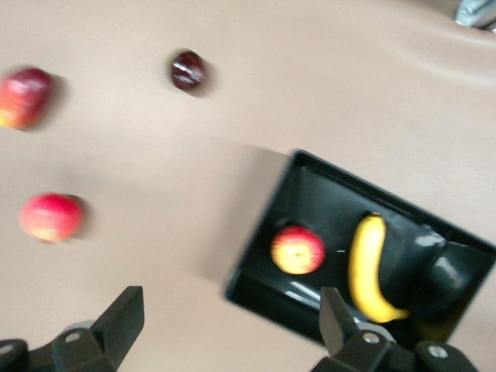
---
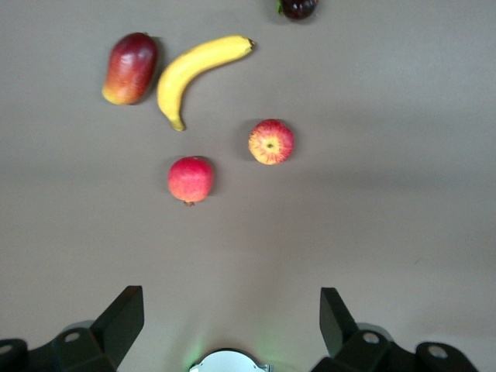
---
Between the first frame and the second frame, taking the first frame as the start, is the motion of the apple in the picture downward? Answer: no
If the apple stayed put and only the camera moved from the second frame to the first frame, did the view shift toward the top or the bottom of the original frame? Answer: the top
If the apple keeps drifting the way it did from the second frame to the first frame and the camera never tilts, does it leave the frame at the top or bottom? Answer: bottom
